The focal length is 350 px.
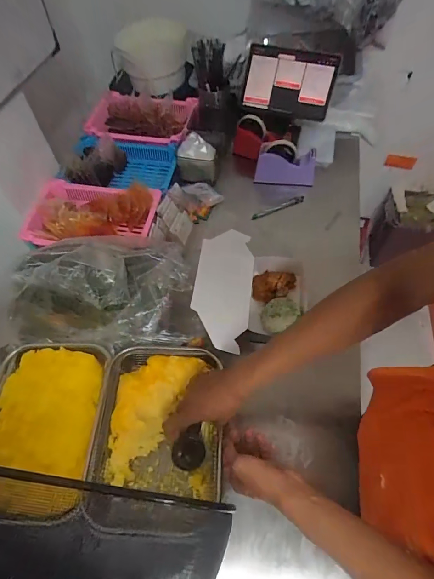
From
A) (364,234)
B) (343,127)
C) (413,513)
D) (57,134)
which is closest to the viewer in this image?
(413,513)

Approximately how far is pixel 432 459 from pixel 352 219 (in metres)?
1.030

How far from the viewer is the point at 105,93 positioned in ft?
3.398

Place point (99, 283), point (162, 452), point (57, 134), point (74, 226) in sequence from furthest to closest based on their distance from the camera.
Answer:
1. point (57, 134)
2. point (74, 226)
3. point (99, 283)
4. point (162, 452)

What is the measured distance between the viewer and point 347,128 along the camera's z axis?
107.7cm

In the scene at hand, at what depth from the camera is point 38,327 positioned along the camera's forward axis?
0.643 meters

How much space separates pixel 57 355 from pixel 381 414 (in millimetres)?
552

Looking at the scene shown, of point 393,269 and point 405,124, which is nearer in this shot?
point 393,269

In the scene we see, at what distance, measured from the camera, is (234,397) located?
49.9 centimetres

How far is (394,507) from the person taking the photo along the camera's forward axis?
42.1 centimetres

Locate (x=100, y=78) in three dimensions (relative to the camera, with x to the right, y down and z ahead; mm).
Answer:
(-345, -623, 1027)

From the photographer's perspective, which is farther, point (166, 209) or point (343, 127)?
point (343, 127)

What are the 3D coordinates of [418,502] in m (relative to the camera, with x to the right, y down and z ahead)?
(0.226, 0.239, 0.390)

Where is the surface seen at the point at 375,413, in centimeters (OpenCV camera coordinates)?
(21.8, 17.1, 47.9)

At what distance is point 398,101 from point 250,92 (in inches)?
24.15

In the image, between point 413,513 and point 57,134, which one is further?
point 57,134

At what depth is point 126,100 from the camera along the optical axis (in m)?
1.026

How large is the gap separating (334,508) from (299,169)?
0.765 meters

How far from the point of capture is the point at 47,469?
53.4 cm

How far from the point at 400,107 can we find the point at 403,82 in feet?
0.311

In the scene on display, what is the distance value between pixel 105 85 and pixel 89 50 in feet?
0.310

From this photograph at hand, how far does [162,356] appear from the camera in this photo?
65.5cm

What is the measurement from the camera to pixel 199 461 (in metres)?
0.555
